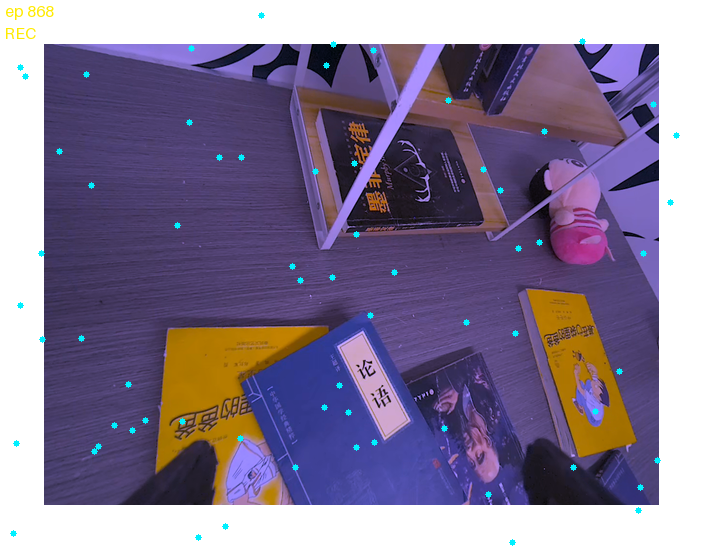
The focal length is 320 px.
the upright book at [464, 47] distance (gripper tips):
231 mm
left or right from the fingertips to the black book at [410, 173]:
right
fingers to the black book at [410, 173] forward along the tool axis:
366 mm
